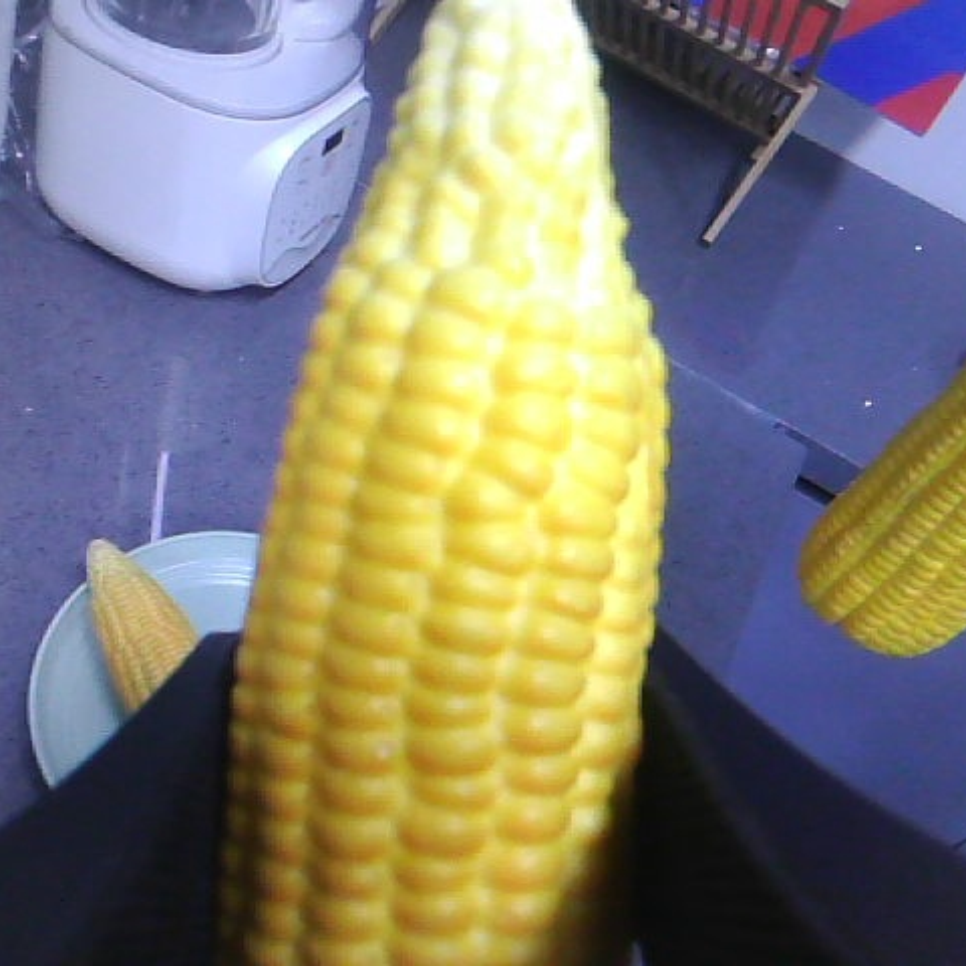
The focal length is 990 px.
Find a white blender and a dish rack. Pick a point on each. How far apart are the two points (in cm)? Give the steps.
White blender: at (202, 125), depth: about 64.0 cm
Dish rack: at (743, 59), depth: about 101.6 cm
Difference across the image: about 50.2 cm
Depth difference = 101.6 - 64.0 = 37.6 cm
Distance = sqrt(difference across the image^2 + depth difference^2) = sqrt(50.2^2 + 37.6^2) = 62.7 cm
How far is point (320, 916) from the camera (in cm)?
6.4
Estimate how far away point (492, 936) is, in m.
0.071
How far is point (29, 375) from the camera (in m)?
0.662
